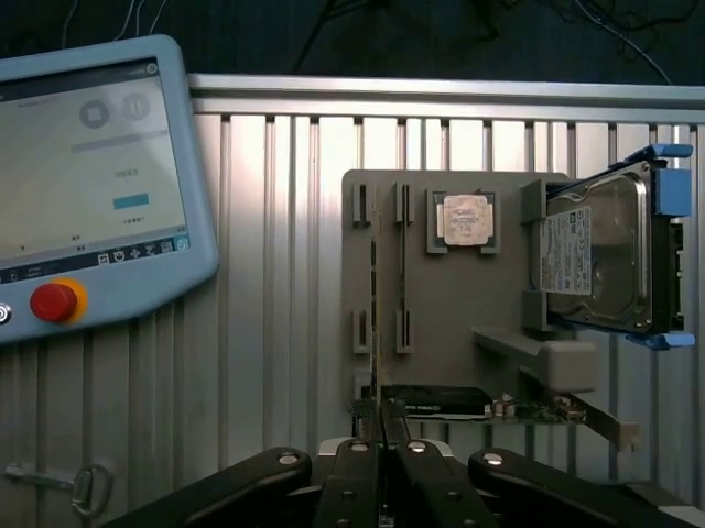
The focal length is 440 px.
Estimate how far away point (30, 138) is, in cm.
35.2
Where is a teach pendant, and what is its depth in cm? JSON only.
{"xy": [88, 187], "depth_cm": 35.2}
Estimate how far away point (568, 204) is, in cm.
32.1
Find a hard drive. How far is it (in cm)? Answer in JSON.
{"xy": [600, 259], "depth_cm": 28.1}
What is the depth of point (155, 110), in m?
0.355
